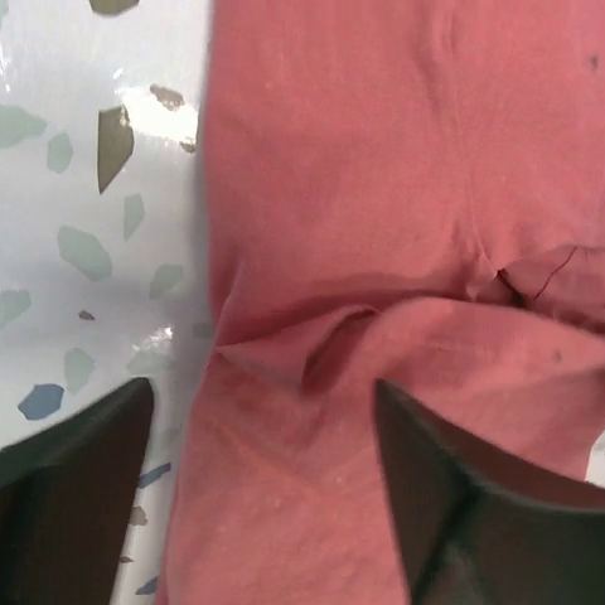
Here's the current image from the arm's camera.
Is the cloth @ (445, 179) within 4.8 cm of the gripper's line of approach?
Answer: no
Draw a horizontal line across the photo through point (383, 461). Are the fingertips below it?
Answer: No.
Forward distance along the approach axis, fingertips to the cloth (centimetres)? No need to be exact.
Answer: 8 cm in the pointing direction.
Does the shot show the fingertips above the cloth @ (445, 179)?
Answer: No.
